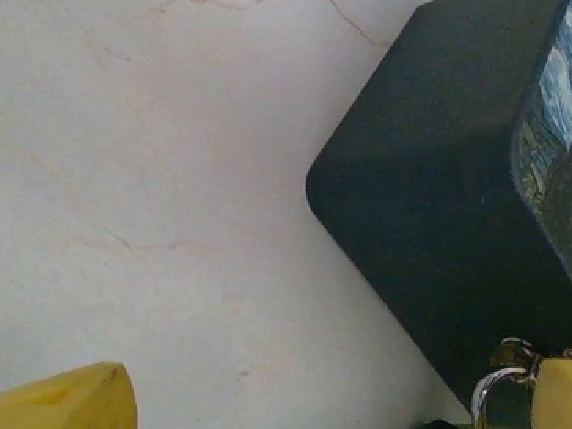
what is distance of point (x=120, y=190) to the camera
In camera coordinates, point (x=120, y=190) has a depth of 15.8 centimetres.
Does point (x=385, y=425) or point (x=76, y=183) sit farther from the camera?
Between point (x=385, y=425) and point (x=76, y=183), the greater distance from the camera belongs to point (x=385, y=425).
Would you say point (x=319, y=98) sits under 30 centimetres away from the camera?
yes
Measured from the camera, is point (x=302, y=187) farther than point (x=36, y=27)?
yes
How much distance separates the camera from point (x=8, y=288)?
Along the camera's viewing axis, point (x=8, y=288) is 13.8 centimetres out.
Next, the distance between point (x=120, y=190) and point (x=36, y=27).
Measured in 3D, the distance from point (x=120, y=190) to point (x=36, y=27) is 4.3 centimetres.
